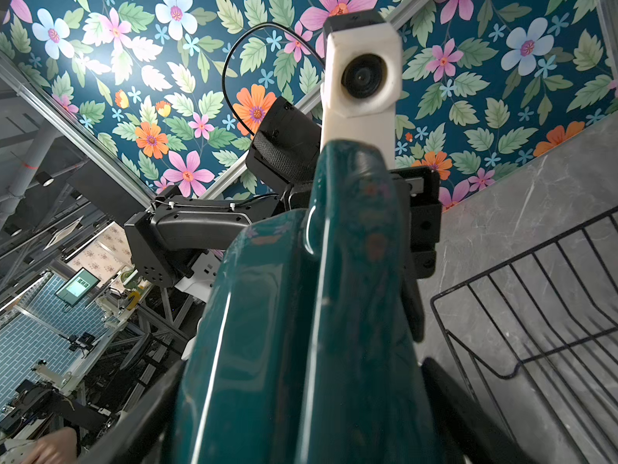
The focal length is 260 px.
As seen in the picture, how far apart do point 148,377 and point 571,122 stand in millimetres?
3907

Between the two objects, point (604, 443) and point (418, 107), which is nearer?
point (604, 443)

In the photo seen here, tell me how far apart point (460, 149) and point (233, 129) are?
0.543 meters

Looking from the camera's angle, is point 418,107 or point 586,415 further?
point 418,107

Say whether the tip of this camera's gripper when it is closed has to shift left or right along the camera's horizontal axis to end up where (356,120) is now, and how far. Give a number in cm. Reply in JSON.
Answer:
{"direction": "right", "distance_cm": 2.7}

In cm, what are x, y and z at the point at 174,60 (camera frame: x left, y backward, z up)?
(31.2, -57.6, 36.9)

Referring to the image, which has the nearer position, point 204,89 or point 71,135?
point 204,89

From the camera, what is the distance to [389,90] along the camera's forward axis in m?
0.120

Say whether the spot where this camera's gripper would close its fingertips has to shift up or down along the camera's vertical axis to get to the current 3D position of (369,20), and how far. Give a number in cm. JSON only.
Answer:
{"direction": "up", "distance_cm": 13.7}

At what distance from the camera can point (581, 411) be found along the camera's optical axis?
0.960 feet

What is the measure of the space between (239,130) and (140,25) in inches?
11.34

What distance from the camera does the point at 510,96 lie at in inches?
21.67

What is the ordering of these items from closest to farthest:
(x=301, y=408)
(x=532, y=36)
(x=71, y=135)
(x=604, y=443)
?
1. (x=301, y=408)
2. (x=604, y=443)
3. (x=532, y=36)
4. (x=71, y=135)

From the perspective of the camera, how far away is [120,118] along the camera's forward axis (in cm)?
65.2

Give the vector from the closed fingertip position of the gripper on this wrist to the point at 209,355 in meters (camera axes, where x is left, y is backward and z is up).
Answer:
(0.025, 0.022, 0.015)

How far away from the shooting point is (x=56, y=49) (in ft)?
1.907

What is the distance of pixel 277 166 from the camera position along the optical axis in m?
0.234

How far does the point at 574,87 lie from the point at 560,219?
0.927 feet

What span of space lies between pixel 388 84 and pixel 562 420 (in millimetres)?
389

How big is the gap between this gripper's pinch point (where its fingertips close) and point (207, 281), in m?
0.375

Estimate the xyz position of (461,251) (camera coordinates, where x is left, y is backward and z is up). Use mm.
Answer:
(-301, -532, -37)

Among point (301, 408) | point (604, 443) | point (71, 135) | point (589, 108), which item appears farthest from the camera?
point (71, 135)

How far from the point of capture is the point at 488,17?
1.611ft

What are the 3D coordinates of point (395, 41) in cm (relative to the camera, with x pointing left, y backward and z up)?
(-3.6, -10.8, 7.4)

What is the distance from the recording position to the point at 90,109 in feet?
2.121

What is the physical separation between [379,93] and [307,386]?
11.5cm

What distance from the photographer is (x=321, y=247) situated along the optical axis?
0.081 metres
